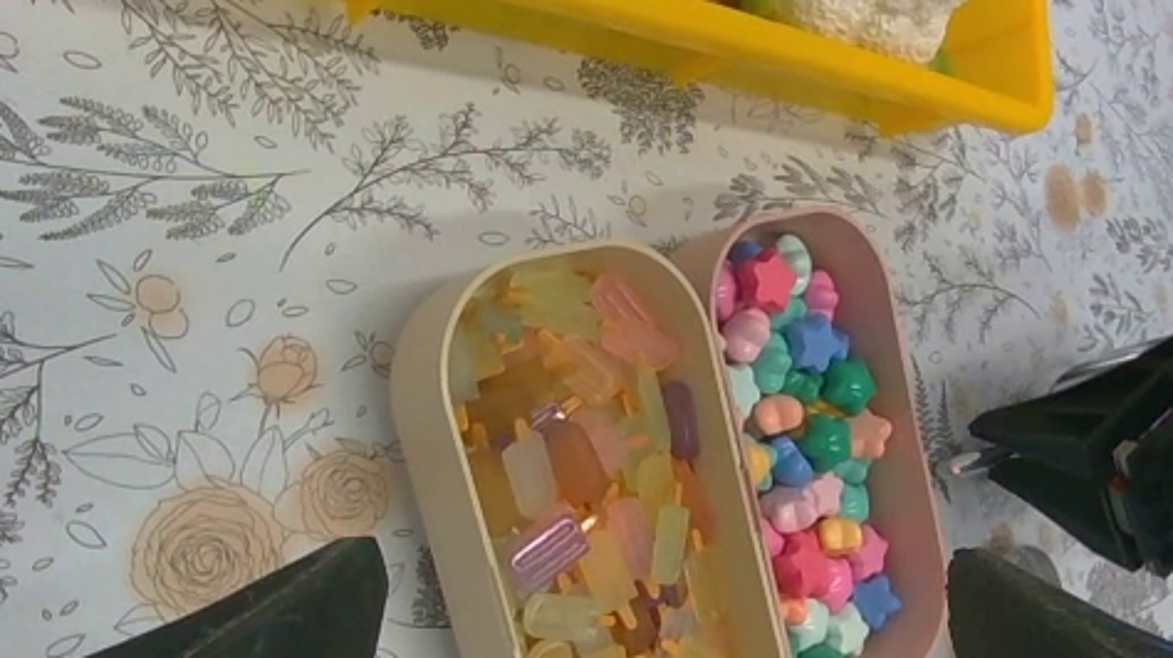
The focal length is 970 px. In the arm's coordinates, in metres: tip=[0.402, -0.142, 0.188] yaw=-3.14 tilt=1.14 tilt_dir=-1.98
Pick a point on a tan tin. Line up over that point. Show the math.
Tan tin: at (577, 525)
Going straight down, the gripper lands at: (280, 559)
Offset right in the image ≈ 0.084 m
Offset up in the image ≈ 0.012 m
Image right, in the arm's axes = (cos(yaw), sin(yaw)) = (cos(-3.14), sin(-3.14)) = (-1.000, -0.002)
Image up, in the arm's axes = (-sin(yaw), cos(yaw)) = (0.002, -1.000)
Move = offset right × image right + offset up × image up = 0.084 × (-1.000, -0.002) + 0.012 × (0.002, -1.000) = (-0.084, -0.012) m
Target = tip + move = (0.402, -0.142) + (-0.084, -0.012) = (0.318, -0.154) m
Distance to move = √((-0.084)² + (-0.012)²) = 0.085 m
Lined up before moving (within 0.02 m)? 0.085 ≥ 0.02, so no
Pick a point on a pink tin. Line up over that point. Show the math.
Pink tin: at (812, 453)
Going straight down, the gripper lands at: (280, 559)
Offset right in the image ≈ 0.192 m
Offset up in the image ≈ 0.043 m
Image right, in the arm's axes = (cos(yaw), sin(yaw)) = (cos(-3.14), sin(-3.14)) = (-1.000, -0.002)
Image up, in the arm's axes = (-sin(yaw), cos(yaw)) = (0.002, -1.000)
Move = offset right × image right + offset up × image up = 0.192 × (-1.000, -0.002) + 0.043 × (0.002, -1.000) = (-0.192, -0.043) m
Target = tip + move = (0.402, -0.142) + (-0.192, -0.043) = (0.210, -0.185) m
Distance to move = √((-0.192)² + (-0.043)²) = 0.197 m
Lined up before moving (within 0.02 m)? 0.197 ≥ 0.02, so no
